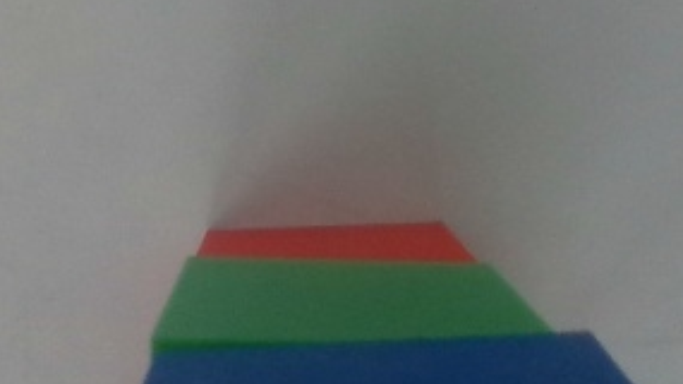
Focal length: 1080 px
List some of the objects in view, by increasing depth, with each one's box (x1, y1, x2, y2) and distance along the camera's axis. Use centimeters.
green block: [151, 257, 549, 353]; 19.3 cm
red block: [197, 223, 475, 262]; 22.5 cm

